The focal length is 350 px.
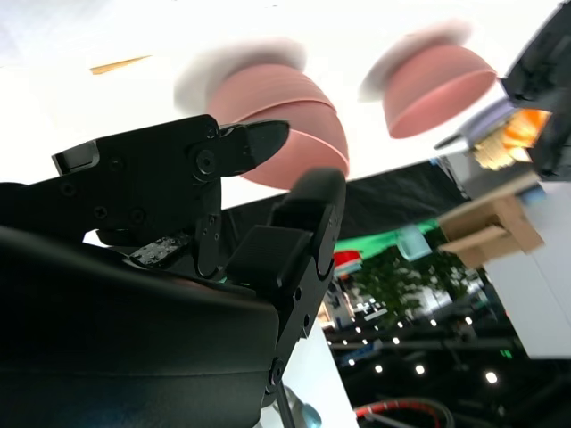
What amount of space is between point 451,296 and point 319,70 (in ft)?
15.392

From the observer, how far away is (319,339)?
6.417ft

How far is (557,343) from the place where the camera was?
223.3cm

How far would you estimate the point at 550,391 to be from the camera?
3.939 meters

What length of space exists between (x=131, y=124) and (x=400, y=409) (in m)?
5.707

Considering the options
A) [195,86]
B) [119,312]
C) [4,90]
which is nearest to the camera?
[119,312]

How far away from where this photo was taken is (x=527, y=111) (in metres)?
0.581

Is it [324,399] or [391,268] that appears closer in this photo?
[324,399]

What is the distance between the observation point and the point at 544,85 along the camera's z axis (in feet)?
0.766

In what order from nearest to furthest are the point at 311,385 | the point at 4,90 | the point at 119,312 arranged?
the point at 119,312, the point at 4,90, the point at 311,385

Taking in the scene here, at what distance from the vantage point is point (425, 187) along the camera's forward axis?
1049mm

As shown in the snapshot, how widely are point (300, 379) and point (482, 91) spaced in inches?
70.92

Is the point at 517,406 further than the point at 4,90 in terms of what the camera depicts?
Yes

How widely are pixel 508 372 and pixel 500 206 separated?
345.9 cm

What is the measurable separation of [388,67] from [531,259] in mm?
2400

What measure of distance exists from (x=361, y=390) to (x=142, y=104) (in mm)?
6370

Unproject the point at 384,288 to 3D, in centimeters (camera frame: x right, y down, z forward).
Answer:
(117.3, 88.3, 429.6)

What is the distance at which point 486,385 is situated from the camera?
4.485 meters

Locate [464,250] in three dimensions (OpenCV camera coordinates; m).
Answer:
(1.083, 0.208, 2.150)

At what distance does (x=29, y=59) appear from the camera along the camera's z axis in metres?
0.216

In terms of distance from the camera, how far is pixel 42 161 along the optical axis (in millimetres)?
315

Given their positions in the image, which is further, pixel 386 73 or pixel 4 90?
pixel 386 73

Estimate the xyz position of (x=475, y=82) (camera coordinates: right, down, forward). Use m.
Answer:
(0.200, -0.143, 0.371)
